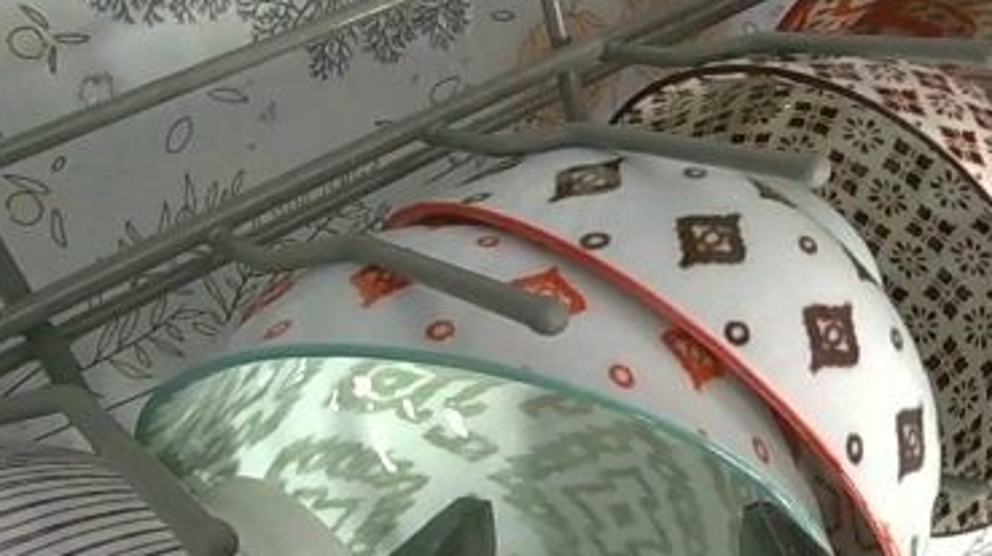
(1) Is the dish rack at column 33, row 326 further left than the gripper is? Yes or no?
Solution: yes
(2) Looking down the gripper's axis, how far ahead of the tips is the dish rack?
Solution: 3 cm
